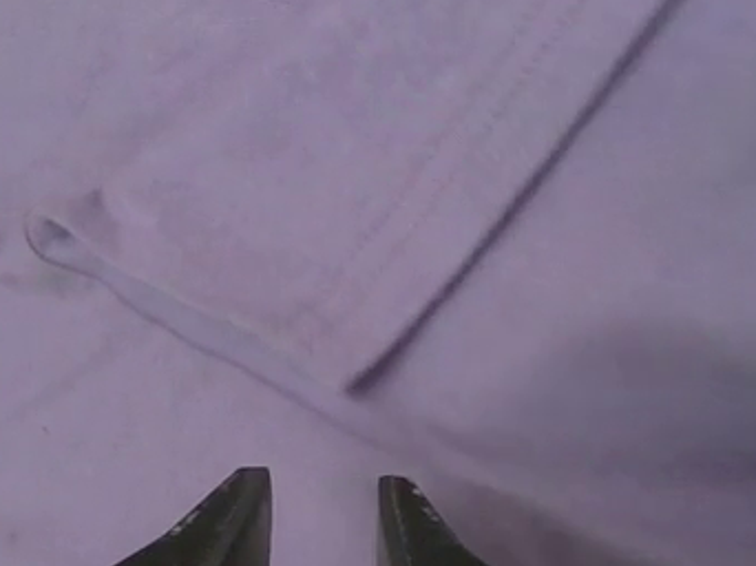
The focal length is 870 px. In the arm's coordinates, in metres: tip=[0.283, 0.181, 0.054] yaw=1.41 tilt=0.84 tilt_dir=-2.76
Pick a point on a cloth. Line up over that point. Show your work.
Cloth: pixel (604, 200)
Spot straight below the gripper: (428, 446)
Error right in the picture ≈ 0.034 m
Error up in the picture ≈ 0.051 m
Picture right, in the arm's axes = (cos(yaw), sin(yaw)) = (cos(1.41), sin(1.41)) = (0.160, 0.987)
Picture up, in the arm's axes = (-sin(yaw), cos(yaw)) = (-0.987, 0.160)
Move = error right · picture right + error up · picture up = 0.034 · (0.160, 0.987) + 0.051 · (-0.987, 0.160) = (-0.045, 0.042) m
Goal = tip + move = (0.283, 0.181) + (-0.045, 0.042) = (0.238, 0.223) m
Distance to move = √((-0.045)² + 0.042²) = 0.062 m
Lined up before moving (within 0.02 m)? 0.062 ≥ 0.02, so no
